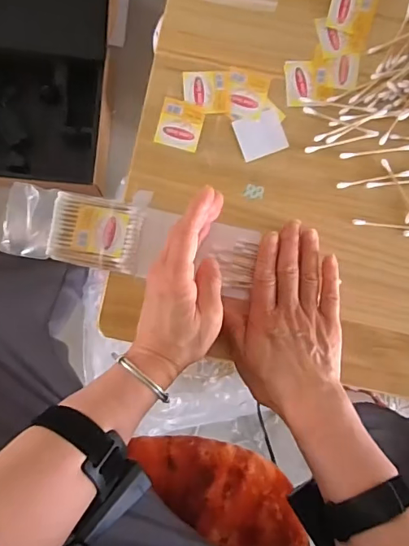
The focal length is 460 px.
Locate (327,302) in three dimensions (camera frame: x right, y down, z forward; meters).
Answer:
(0.112, 0.027, 0.418)

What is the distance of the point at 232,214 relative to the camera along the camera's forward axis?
449mm

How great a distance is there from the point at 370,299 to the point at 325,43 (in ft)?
0.824

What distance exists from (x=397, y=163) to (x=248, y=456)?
344 millimetres

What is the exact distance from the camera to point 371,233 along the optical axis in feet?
1.472

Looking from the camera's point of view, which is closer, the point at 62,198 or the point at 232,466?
the point at 62,198

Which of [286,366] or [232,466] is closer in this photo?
[286,366]

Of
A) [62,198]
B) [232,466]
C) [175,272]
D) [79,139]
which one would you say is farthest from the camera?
[79,139]

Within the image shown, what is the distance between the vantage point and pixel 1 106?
1039mm

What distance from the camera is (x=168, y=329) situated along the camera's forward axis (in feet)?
1.189

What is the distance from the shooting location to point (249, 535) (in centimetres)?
47.9

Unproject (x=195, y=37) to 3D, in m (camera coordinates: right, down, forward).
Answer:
(-0.008, -0.223, 0.456)

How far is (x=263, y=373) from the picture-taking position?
0.388 m

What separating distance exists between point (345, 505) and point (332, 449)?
40 mm

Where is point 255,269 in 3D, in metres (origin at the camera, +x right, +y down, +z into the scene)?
(0.047, -0.003, 0.426)

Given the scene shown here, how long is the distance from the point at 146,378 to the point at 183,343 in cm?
4.0

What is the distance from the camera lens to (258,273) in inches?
16.61

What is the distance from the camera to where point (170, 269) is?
1.177ft

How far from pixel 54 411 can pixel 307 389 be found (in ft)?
0.667

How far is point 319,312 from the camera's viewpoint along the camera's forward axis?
16.34 inches

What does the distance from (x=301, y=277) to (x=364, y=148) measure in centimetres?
14.5

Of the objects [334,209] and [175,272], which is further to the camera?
[334,209]

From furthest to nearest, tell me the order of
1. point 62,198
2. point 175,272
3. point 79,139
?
point 79,139
point 62,198
point 175,272
